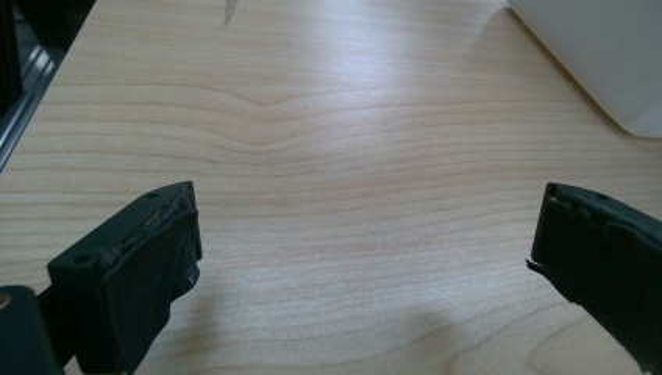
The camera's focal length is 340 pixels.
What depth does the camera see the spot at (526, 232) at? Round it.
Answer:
roughly 0.14 metres
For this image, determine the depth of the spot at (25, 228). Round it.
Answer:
roughly 0.11 metres
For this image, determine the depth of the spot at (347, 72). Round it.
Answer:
roughly 0.19 metres
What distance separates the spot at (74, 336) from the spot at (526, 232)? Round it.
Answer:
roughly 0.15 metres
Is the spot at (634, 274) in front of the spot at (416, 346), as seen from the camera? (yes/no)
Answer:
yes
